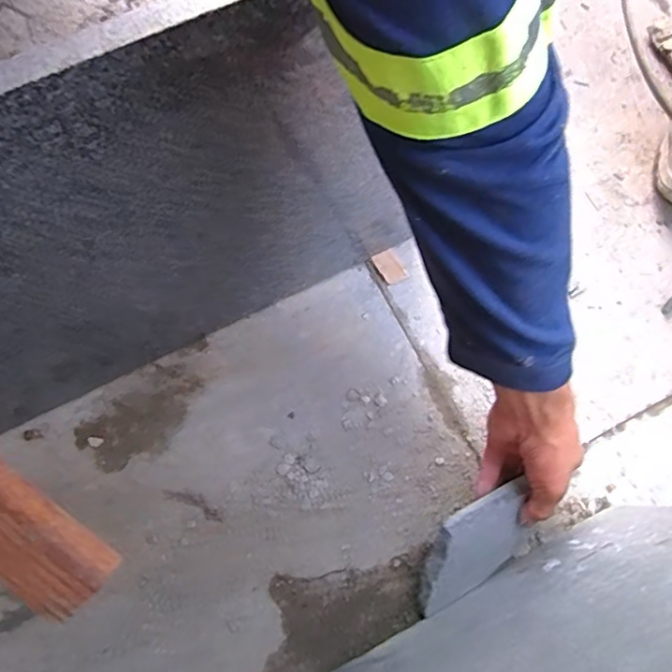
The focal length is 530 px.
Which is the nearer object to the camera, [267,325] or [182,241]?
[182,241]

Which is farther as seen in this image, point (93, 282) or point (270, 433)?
point (270, 433)

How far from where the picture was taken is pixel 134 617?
52.8cm

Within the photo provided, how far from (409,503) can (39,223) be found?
43.8 cm

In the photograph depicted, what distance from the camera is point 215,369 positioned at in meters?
0.613

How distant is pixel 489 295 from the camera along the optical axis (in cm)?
31.5

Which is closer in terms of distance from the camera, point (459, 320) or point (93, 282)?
point (459, 320)

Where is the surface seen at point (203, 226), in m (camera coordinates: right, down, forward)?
(-0.103, -0.085, 0.414)

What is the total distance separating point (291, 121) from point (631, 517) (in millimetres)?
466

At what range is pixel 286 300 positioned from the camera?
637 mm

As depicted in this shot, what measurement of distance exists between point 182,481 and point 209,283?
225mm

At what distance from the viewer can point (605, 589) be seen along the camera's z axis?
37.5 cm

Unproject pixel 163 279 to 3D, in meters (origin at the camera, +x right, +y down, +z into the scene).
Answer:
(-0.148, -0.048, 0.456)

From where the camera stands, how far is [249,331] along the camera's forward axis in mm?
626

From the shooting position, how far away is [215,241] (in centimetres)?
44.2

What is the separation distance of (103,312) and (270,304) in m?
0.214

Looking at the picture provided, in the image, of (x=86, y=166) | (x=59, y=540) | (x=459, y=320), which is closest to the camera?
(x=59, y=540)

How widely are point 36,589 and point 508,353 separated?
0.293 metres

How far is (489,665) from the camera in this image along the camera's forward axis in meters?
0.356

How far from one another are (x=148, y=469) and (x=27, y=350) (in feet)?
0.636

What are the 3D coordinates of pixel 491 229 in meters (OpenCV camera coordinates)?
(0.080, -0.055, 0.274)

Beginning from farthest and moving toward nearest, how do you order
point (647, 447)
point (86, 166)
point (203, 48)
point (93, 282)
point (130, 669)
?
1. point (647, 447)
2. point (130, 669)
3. point (93, 282)
4. point (86, 166)
5. point (203, 48)

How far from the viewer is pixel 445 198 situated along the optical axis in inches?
10.34
